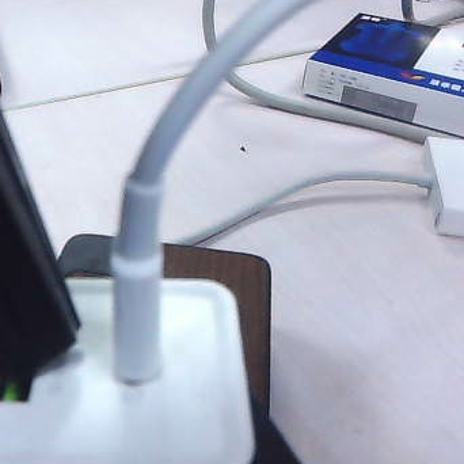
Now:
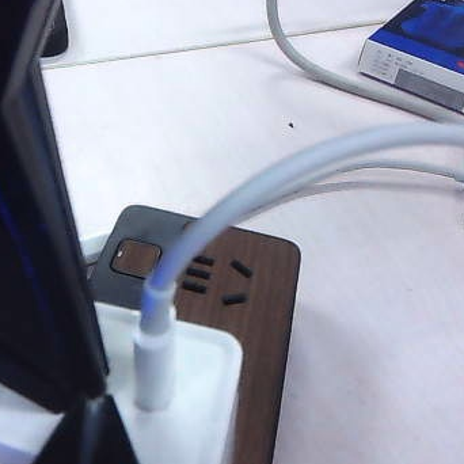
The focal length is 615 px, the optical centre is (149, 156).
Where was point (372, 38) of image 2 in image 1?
[313, 58]
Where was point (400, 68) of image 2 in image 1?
[345, 85]
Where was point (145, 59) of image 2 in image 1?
[84, 98]
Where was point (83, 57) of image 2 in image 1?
[17, 102]
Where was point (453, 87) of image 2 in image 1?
[401, 98]
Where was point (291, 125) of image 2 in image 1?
[243, 149]
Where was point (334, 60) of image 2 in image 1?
[278, 85]
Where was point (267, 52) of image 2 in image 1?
hidden
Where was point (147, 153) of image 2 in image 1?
[92, 190]
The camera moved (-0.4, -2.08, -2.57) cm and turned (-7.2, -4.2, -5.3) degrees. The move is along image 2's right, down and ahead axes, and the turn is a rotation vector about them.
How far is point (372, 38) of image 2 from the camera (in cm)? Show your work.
Match in image 1: (313, 58)
Lens distortion: small
Corrected for the turn = (313, 58) rotated by (7.2, 4.2, 5.3) degrees = (380, -8)
Parallax in y = -8 - 38 = -46 px
Pixels from centre = -8 - 156 = -164 px
Depth = (focal length · move down - pixels from centre · move ahead) / parallax = (615 · (-2.08) - (-164) · (-2.57)) / (-46) = (-1279.2 - 421.48) / (-46) = -1700.68 / (-46) = 37.0 cm
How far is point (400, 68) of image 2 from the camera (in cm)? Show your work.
Match in image 1: (345, 85)
Lens distortion: small
Corrected for the turn = (345, 85) rotated by (7.2, 4.2, 5.3) degrees = (411, 24)
Parallax in y = 24 - 68 = -44 px
Pixels from centre = 24 - 156 = -132 px
Depth = (focal length · move down - pixels from centre · move ahead) / parallax = (615 · (-2.08) - (-132) · (-2.57)) / (-44) = (-1279.2 - 339.24) / (-44) = -1618.44 / (-44) = 36.8 cm
